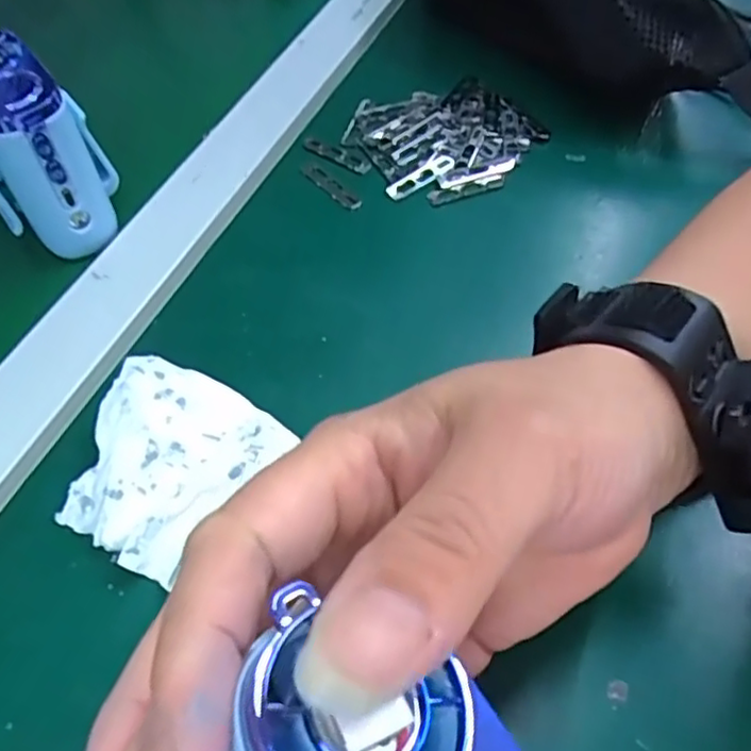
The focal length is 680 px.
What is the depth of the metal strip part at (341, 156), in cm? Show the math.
Edge pixels: (306, 138), (371, 168)
Real span ~ 3.9 cm
Span in pixels = sqrt((371 - 306)**2 + (168 - 138)**2) = 72 px
Depth = focal length * real span / span in pixels = 680 * 3.9 / 72 = 36.8 cm
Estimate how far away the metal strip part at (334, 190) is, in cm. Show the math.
Edge pixels: (304, 165), (358, 209)
Real span ~ 3.7 cm
Span in pixels = sqrt((358 - 304)**2 + (209 - 165)**2) = 70 px
Depth = focal length * real span / span in pixels = 680 * 3.7 / 70 = 35.9 cm
